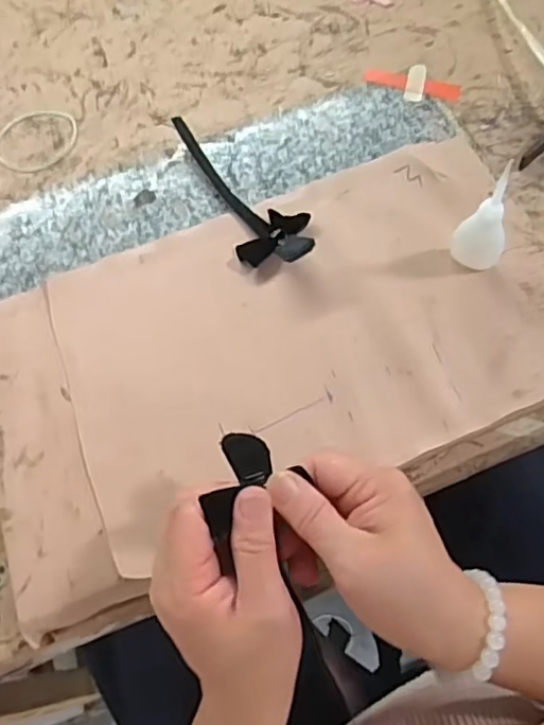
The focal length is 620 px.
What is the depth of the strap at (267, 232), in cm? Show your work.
Endpoints: (171, 121), (309, 224)
Physical span ~ 12.9 cm
Span in the image = sqrt((309 - 171)**2 + (224 - 121)**2) = 172 px
Distance from the camera = focal length * physical span / span in the image = 620 * 12.9 / 172 = 46.5 cm
